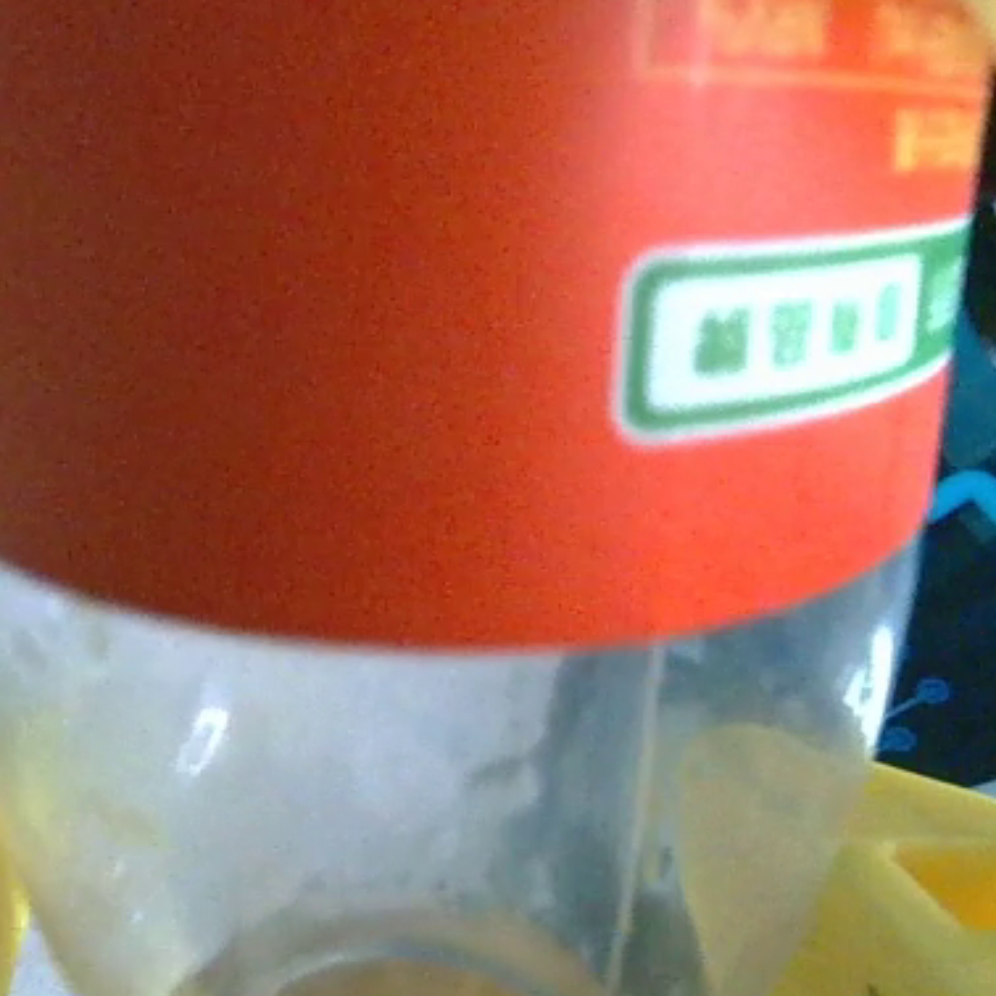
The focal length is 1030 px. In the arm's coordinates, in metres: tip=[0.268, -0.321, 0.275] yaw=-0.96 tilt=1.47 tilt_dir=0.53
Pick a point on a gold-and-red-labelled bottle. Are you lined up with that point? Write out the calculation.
Gold-and-red-labelled bottle: at (438, 172)
Going straight down, the gripper lands at: (361, 778)
Error right in the image ≈ -0.036 m, after correcting for the viewing angle (in raw pixels, the point is right of the landing spot)
Error up in the image ≈ -0.014 m, after correcting for the viewing angle (in raw pixels, the point is above the landing spot)
Image right, in the arm's axes = (cos(yaw), sin(yaw)) = (cos(-0.96), sin(-0.96)) = (0.574, -0.819)
Image up, in the arm's axes = (-sin(yaw), cos(yaw)) = (0.819, 0.574)
Move = error right × image right + error up × image up = -0.036 × (0.574, -0.819) + (-0.014) × (0.819, 0.574) = (-0.032, 0.021) m
Target = tip + move = (0.268, -0.321) + (-0.032, 0.021) = (0.236, -0.300) m
Length of the move = √((-0.032)² + 0.021²) = 0.038 m
Lined up (within 0.02 m)? 0.038 ≥ 0.02, so no
